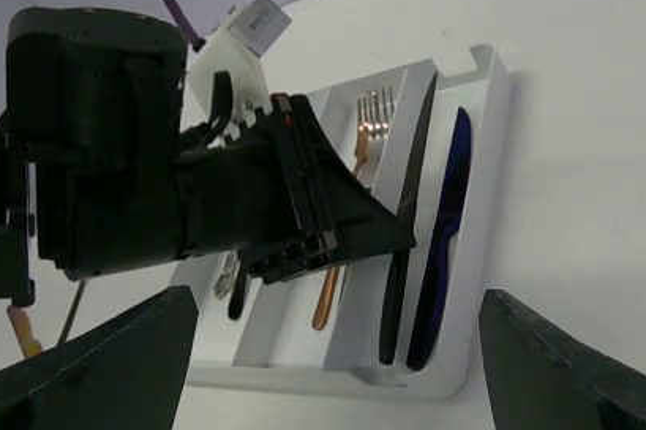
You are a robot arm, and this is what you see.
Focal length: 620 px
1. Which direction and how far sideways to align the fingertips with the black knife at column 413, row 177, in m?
right 0.045 metres
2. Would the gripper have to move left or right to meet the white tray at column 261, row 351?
left
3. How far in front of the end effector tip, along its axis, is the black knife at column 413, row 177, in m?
around 0.246 metres
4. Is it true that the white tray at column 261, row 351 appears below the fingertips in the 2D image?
yes
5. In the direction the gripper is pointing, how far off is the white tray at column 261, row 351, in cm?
around 13.7 centimetres
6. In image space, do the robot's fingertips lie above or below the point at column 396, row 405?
above
